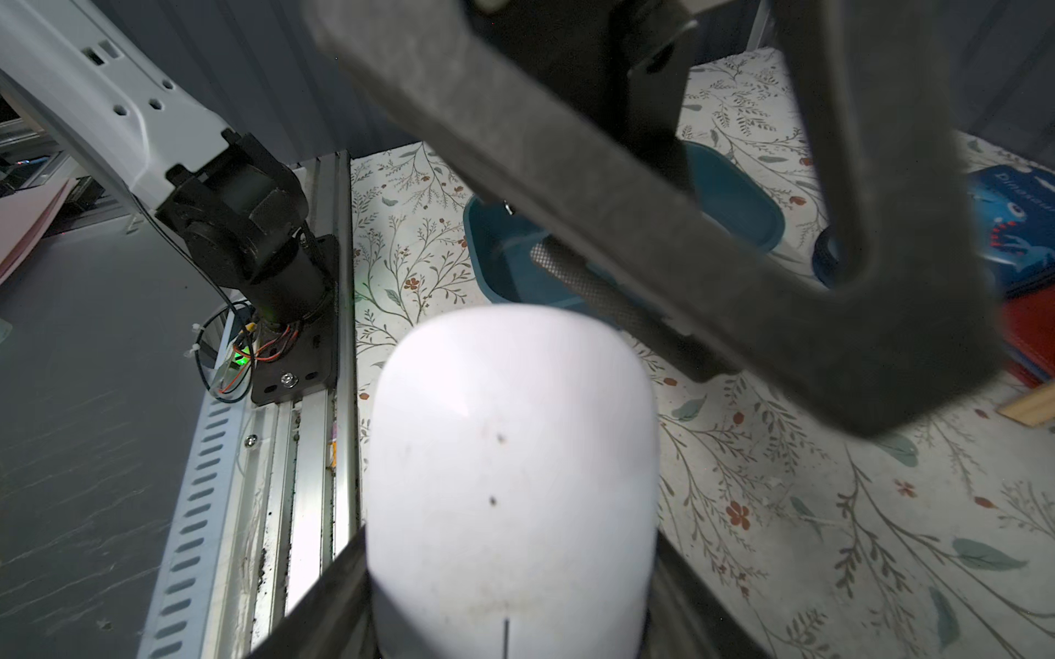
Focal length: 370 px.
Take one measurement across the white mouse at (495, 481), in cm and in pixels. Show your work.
Actual size ≈ 5.6 cm
Edge pixels: (364, 481), (658, 481)
Size in the image = 658 − 364 = 294 px
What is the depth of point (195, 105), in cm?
26.1
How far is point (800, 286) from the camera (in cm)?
3.8
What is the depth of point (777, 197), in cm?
39.9
